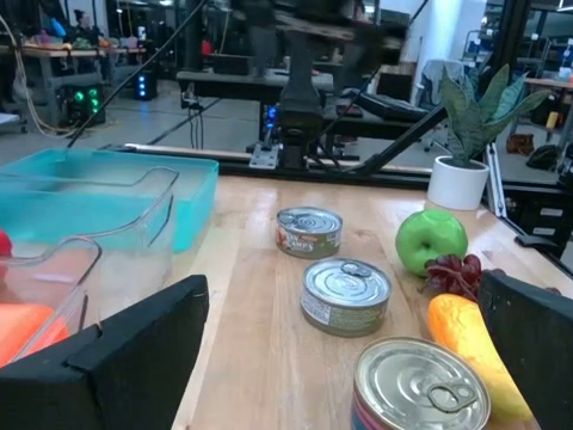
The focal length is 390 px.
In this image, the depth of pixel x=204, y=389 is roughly 29 centimeters.
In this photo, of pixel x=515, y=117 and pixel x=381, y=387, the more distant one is pixel x=515, y=117.
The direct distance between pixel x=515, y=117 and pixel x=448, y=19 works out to 428 centimeters.
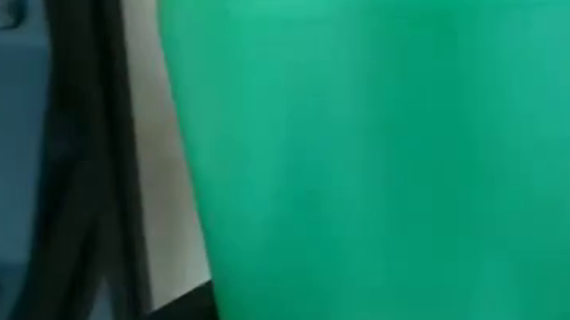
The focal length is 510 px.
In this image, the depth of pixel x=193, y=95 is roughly 7 centimeters.
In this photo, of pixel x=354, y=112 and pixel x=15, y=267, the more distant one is pixel x=15, y=267.
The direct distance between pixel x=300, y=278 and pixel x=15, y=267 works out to 7 centimeters.
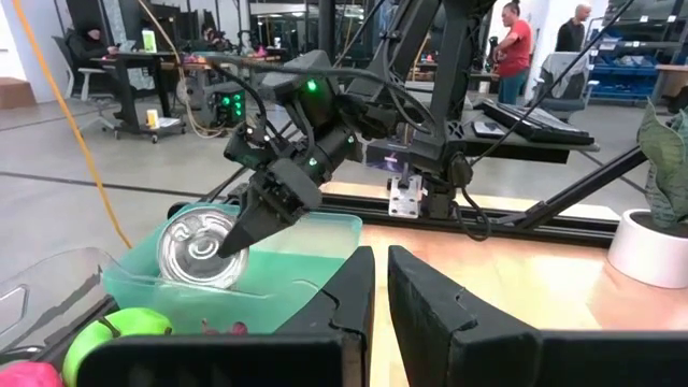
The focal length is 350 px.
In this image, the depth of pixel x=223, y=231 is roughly 39 centimeters.
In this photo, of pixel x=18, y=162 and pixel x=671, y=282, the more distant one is pixel x=18, y=162.
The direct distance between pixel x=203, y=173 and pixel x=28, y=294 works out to 279 centimeters.
